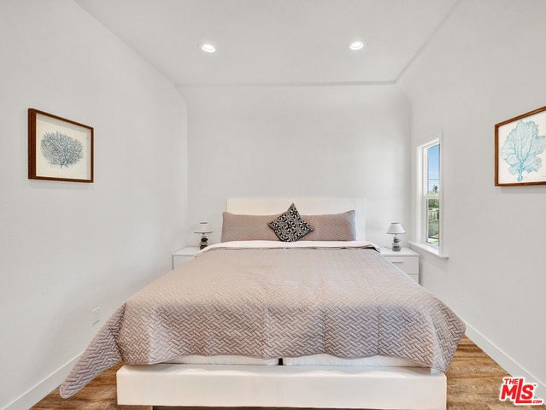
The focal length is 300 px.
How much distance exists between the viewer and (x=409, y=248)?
12.4 ft

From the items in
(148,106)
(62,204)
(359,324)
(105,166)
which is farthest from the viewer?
(148,106)

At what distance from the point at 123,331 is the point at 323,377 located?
1057 mm

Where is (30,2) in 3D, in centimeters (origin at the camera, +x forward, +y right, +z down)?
(177, -143, -119)

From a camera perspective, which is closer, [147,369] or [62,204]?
[147,369]

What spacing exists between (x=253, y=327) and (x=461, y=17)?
2.55 m

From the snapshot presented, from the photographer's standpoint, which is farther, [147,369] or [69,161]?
[69,161]

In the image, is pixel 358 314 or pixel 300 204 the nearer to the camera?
pixel 358 314

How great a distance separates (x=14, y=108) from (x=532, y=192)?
3.08 meters

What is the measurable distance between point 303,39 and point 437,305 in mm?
2251

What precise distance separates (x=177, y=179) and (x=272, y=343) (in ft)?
8.83

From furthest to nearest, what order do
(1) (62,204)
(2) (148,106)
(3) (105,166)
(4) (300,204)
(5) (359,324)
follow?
(4) (300,204) → (2) (148,106) → (3) (105,166) → (1) (62,204) → (5) (359,324)

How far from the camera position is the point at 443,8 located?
2158 mm

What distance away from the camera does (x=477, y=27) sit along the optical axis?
7.15 ft

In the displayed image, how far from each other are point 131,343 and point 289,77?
2.93m

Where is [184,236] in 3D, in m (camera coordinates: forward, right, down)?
(4.00, -1.17, 0.41)

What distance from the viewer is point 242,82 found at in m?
3.49

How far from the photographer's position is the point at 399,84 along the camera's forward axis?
351cm

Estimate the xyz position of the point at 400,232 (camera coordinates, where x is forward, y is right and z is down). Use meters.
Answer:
(3.50, 1.48, 0.32)

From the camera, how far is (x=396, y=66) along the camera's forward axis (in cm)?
312

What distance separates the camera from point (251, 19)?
2.30 meters

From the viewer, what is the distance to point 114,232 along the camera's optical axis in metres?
2.53

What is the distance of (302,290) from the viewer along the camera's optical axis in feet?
5.52
